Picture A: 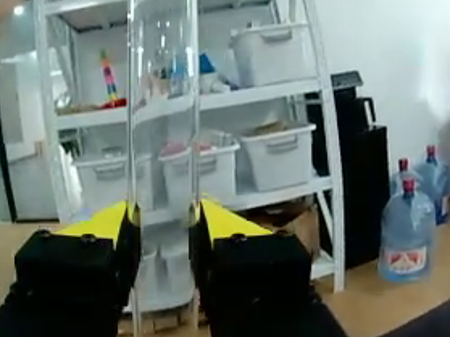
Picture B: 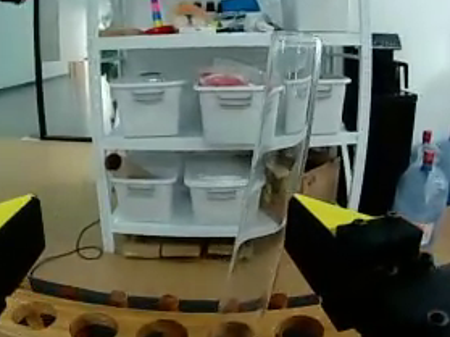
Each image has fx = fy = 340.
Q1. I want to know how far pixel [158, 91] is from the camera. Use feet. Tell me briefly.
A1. Close to 4.2 feet.

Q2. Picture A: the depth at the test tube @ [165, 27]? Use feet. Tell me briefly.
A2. Somewhere near 0.4 feet.

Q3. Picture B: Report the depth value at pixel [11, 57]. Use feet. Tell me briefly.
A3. The depth is 9.6 feet.

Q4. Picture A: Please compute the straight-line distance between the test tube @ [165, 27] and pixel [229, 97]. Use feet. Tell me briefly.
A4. That's roughly 4.0 feet.

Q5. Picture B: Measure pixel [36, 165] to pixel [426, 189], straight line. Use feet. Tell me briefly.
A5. Approximately 9.0 feet.

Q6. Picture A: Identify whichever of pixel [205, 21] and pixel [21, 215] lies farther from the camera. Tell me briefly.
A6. Pixel [21, 215], I'd say.

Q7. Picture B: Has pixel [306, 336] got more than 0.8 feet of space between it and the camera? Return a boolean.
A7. False

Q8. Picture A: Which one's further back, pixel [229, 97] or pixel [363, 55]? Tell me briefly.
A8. Farther: pixel [363, 55]

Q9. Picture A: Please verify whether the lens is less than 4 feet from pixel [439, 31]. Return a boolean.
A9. False

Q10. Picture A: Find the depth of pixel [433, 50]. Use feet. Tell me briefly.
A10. Roughly 6.1 feet from the viewpoint.

